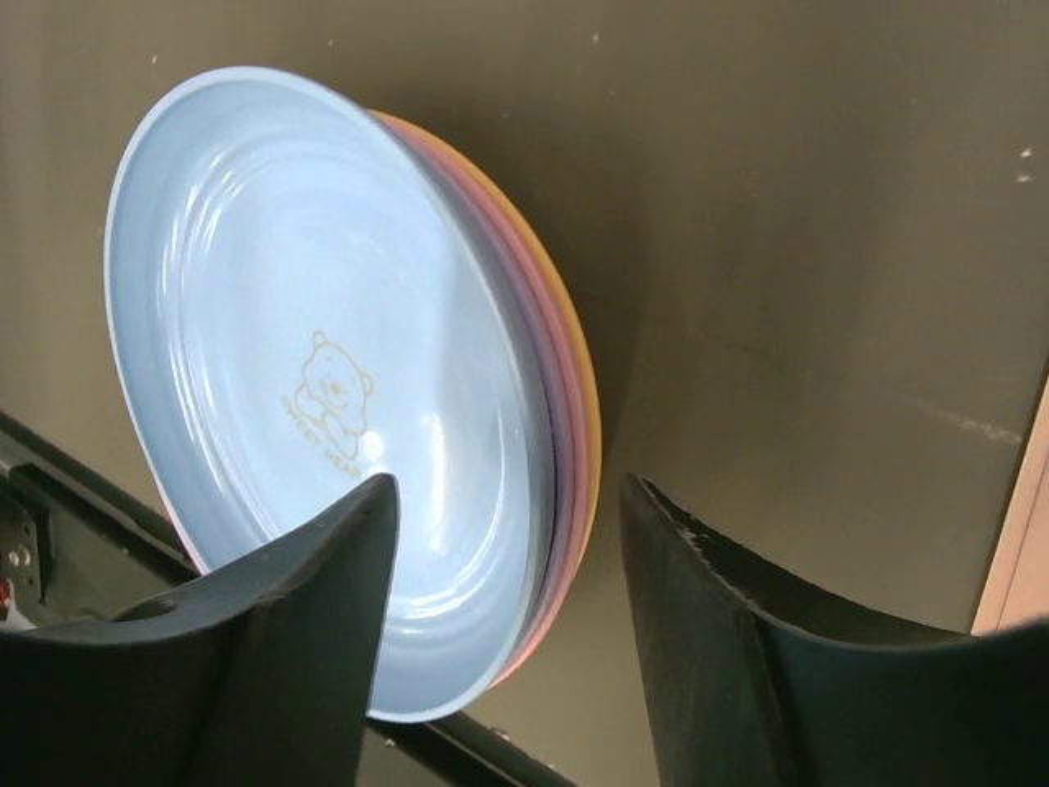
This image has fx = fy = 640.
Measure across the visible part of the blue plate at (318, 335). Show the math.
True span ≈ 18.7 cm
Edges: (206, 74), (464, 706)
Span in pixels = √((464 − 206)² + (706 − 74)²) = 683 px
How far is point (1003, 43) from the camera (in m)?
0.136
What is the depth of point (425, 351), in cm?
20.5
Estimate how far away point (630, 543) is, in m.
0.139
